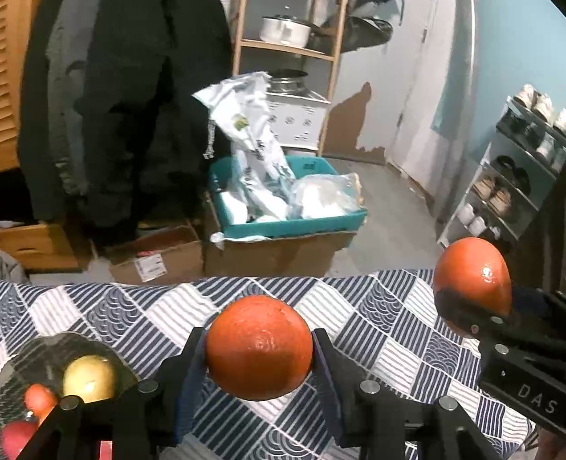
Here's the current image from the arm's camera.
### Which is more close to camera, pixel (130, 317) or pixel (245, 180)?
pixel (130, 317)

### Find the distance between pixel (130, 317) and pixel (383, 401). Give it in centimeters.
34.2

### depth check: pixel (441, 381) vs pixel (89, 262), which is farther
pixel (89, 262)

